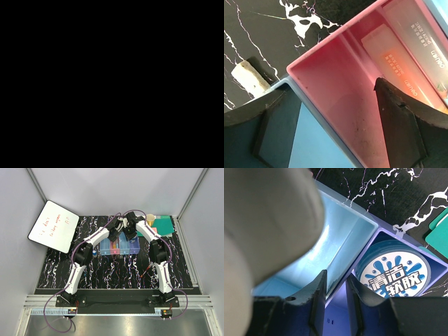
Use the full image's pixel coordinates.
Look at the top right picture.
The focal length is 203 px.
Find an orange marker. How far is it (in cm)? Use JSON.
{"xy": [404, 81], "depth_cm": 14.5}
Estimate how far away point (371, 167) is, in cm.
11.8
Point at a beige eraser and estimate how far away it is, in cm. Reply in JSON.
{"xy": [249, 77], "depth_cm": 20.7}
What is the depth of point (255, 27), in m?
0.194
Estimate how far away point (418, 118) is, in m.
0.079
